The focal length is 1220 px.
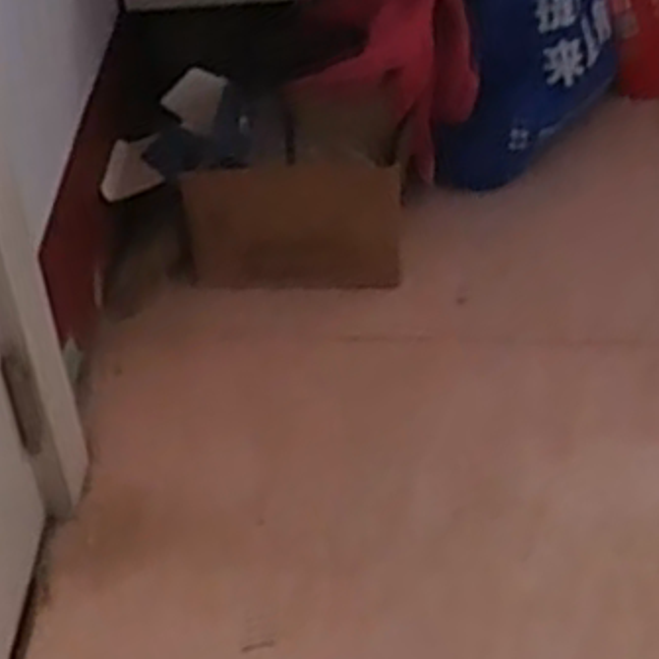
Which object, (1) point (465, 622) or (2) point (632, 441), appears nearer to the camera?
(1) point (465, 622)

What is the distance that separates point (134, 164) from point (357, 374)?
0.307 metres

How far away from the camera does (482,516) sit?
3.620 ft

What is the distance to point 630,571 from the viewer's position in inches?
40.98

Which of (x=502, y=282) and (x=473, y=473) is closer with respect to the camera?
(x=473, y=473)

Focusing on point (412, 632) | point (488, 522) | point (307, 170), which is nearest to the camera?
point (412, 632)

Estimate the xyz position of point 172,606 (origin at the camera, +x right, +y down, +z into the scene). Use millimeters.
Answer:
(-129, 228, 1001)

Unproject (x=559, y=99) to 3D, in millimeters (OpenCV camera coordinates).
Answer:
(259, -260, 1376)

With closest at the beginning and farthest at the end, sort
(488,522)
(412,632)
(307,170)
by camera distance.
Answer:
(412,632) → (488,522) → (307,170)

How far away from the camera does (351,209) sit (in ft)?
4.143

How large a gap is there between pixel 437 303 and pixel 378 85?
24.0 centimetres

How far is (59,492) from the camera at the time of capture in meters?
1.038

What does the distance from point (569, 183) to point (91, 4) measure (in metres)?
0.571

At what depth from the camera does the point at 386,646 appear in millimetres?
983

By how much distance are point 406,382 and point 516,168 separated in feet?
1.009

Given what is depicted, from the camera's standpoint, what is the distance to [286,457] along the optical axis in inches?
44.98

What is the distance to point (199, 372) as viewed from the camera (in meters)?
1.199

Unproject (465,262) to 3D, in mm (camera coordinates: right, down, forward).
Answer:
(147, -73, 1324)

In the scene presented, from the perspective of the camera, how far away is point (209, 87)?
4.024ft

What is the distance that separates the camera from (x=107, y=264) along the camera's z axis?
4.066 ft

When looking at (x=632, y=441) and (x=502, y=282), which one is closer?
(x=632, y=441)

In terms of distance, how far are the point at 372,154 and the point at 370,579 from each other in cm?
47.6

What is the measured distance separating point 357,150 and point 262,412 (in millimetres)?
305
